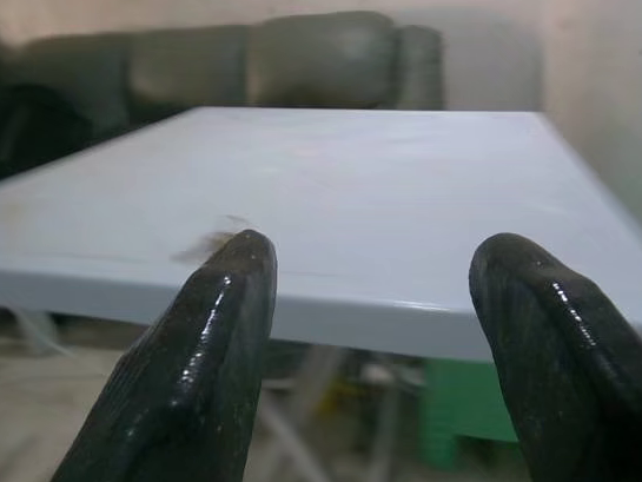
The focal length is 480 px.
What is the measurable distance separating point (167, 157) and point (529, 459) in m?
0.781

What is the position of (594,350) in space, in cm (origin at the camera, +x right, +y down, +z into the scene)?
(3.5, 1.4, 6.1)

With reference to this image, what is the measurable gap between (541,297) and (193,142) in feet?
2.736

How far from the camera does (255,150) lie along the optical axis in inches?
30.82

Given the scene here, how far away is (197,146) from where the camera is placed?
82.1 centimetres

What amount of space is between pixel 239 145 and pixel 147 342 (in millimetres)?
777

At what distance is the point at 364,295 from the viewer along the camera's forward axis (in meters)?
0.333

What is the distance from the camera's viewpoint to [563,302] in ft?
0.225

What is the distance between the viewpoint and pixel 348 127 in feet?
2.865

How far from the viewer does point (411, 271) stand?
360 millimetres

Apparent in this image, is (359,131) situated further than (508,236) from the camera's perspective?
Yes

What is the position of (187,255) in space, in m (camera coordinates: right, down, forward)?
(-0.115, 0.012, 0.414)

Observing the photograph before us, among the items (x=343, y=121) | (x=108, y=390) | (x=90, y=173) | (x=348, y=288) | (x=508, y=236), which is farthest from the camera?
(x=343, y=121)

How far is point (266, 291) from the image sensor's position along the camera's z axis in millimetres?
90

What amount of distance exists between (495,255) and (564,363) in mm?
32

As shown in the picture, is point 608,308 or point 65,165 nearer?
point 608,308

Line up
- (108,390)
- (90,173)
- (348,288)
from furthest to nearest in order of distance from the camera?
(90,173)
(348,288)
(108,390)

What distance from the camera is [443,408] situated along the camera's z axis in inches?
37.73

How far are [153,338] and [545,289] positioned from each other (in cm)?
5.8

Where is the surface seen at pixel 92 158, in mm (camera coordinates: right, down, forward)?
(-384, -139, 804)

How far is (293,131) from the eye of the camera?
86.8cm

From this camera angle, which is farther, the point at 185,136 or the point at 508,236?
the point at 185,136

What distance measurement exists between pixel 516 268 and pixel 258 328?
46mm
